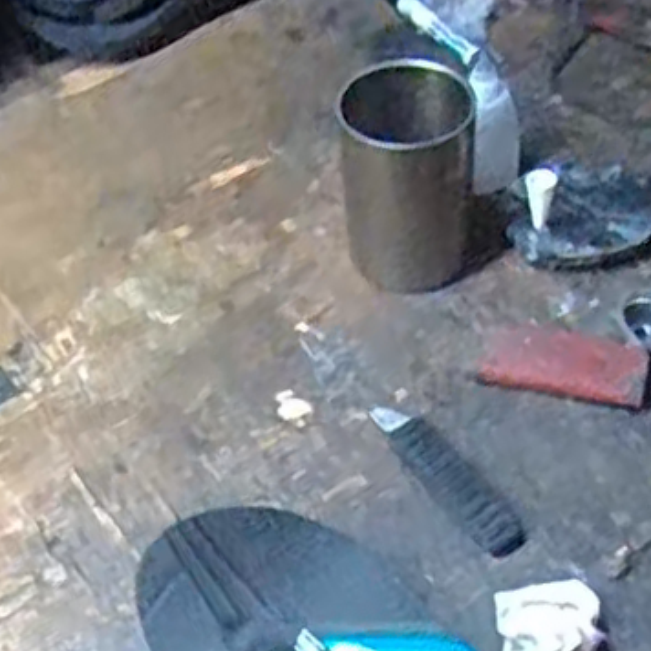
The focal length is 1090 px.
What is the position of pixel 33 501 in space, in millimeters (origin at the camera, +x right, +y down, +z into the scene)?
(-154, 93, 579)

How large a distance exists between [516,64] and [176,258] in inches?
11.77

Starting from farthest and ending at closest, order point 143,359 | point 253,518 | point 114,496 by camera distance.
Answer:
point 143,359 > point 114,496 > point 253,518

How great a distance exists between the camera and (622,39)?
82.2cm

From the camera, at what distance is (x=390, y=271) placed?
0.65m

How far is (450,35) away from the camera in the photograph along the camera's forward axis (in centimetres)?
83.5

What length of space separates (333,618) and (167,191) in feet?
1.19

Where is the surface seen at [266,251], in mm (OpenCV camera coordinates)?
(-37, -46, 698)

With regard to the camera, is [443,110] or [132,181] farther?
[132,181]

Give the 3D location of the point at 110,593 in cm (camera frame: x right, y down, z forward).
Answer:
(-10.6, 13.2, 53.4)

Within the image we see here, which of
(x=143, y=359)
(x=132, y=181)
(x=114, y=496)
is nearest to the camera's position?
(x=114, y=496)

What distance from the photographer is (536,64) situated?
0.81 meters

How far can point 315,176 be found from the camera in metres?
0.74

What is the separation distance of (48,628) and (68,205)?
12.70 inches

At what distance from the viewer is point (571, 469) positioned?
1.832ft

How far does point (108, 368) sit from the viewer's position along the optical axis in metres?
0.64

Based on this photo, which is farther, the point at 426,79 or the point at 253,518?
the point at 426,79

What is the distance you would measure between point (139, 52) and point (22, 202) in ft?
0.60

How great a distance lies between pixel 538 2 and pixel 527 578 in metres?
0.52

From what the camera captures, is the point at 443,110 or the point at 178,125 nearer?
the point at 443,110

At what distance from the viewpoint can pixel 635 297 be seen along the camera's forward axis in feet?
2.07

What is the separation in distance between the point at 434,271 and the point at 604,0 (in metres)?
0.34

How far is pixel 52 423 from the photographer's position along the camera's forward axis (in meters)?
0.62
